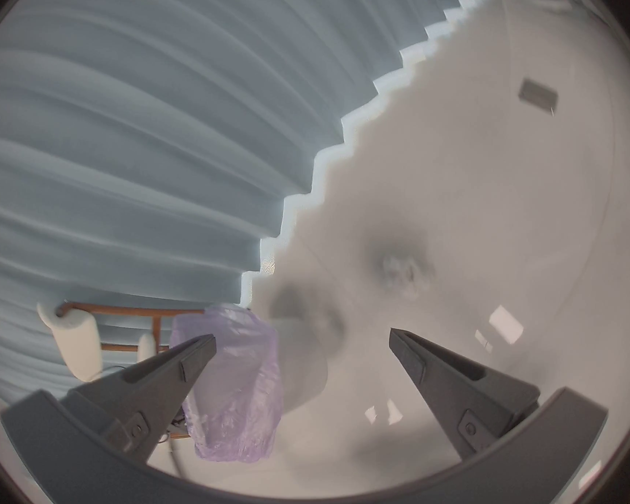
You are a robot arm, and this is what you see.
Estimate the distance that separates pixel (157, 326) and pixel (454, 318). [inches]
33.0

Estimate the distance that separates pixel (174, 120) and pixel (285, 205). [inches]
18.8

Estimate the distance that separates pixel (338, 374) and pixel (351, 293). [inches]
9.2

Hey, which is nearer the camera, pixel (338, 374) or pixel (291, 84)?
pixel (291, 84)

